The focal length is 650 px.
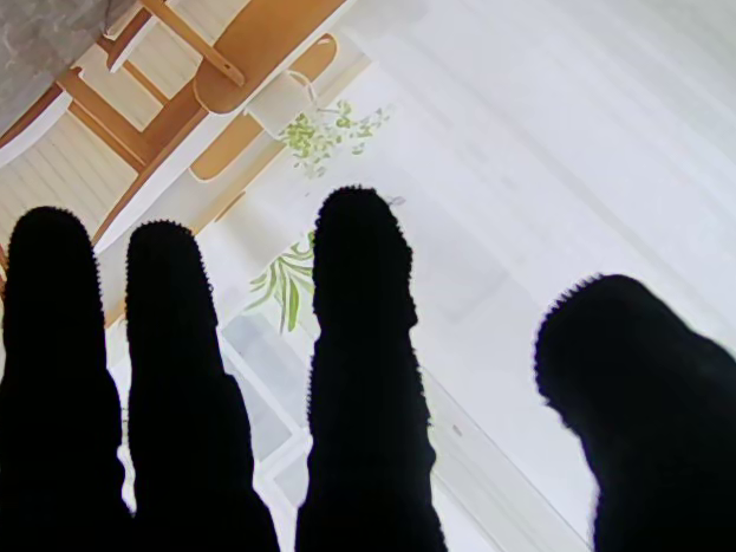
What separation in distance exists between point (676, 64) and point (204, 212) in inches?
13.50

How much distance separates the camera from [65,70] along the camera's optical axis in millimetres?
486

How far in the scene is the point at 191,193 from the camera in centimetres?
48.9

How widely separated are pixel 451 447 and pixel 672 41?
314mm

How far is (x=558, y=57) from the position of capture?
0.48 m

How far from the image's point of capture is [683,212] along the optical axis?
18.70 inches

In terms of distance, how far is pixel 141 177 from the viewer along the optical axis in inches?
19.42

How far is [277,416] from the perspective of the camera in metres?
0.48

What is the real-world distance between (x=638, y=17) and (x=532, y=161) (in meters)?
0.12

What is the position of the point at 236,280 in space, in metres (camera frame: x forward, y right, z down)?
(0.487, -0.101, 0.004)

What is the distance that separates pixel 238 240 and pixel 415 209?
133 mm

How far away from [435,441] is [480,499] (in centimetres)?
4.7

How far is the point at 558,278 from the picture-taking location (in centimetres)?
47.5

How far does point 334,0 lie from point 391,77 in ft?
0.25

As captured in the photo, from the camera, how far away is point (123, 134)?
49.5 centimetres

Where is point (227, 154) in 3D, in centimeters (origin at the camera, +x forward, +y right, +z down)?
(48.6, -10.9, -9.4)

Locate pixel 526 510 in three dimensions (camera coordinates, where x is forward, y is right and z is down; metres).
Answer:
(0.473, 0.101, 0.156)

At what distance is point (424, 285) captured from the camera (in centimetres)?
47.7
